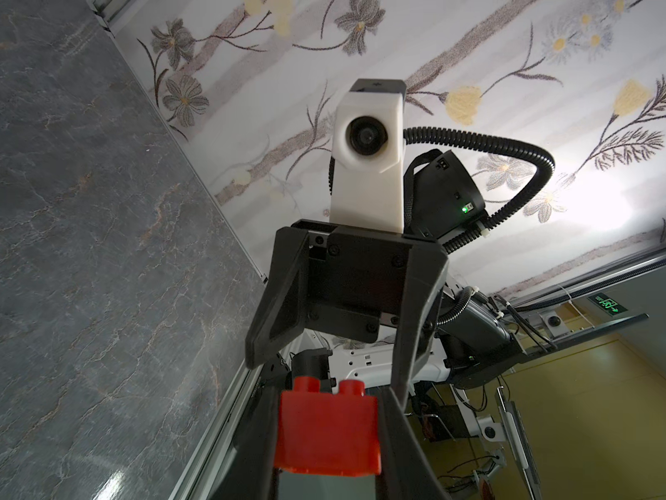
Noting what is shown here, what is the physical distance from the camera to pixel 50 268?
302 millimetres

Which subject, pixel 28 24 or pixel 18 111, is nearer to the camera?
pixel 18 111

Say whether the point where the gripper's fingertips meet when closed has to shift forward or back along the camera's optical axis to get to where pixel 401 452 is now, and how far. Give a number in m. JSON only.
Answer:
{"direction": "back", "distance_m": 0.027}

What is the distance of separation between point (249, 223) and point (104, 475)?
22.10 inches

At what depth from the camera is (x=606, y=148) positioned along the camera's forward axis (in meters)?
0.649

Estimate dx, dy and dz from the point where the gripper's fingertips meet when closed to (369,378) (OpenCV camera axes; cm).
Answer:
(6.0, 14.1, 35.1)

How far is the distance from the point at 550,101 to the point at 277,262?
0.750m

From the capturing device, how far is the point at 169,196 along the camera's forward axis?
523mm

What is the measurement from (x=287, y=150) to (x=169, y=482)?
613 millimetres

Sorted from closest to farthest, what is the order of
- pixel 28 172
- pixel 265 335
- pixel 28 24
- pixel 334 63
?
1. pixel 265 335
2. pixel 28 172
3. pixel 28 24
4. pixel 334 63

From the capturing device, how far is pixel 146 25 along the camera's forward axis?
60.8 cm

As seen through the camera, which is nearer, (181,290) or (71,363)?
(71,363)

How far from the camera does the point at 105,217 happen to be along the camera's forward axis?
0.388m

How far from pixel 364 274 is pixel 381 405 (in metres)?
0.096

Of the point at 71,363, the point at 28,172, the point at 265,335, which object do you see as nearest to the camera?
the point at 265,335

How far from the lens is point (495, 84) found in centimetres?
61.0

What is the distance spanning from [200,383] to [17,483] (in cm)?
20.6

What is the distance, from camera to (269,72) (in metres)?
0.622

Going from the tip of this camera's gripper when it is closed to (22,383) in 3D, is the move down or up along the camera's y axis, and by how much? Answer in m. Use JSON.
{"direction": "down", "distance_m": 0.065}

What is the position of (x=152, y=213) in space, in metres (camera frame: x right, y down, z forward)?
(-0.312, -0.059, 0.467)

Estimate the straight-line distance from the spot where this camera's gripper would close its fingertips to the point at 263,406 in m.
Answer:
0.022

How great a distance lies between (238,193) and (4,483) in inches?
23.84

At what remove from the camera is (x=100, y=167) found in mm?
413

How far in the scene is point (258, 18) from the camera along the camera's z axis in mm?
587

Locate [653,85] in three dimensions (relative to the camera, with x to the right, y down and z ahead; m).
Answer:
(0.666, -0.323, 0.601)

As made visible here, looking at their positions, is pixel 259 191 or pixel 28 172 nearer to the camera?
pixel 28 172

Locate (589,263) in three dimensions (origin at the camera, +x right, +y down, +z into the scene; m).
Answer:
(0.663, 0.032, 0.747)
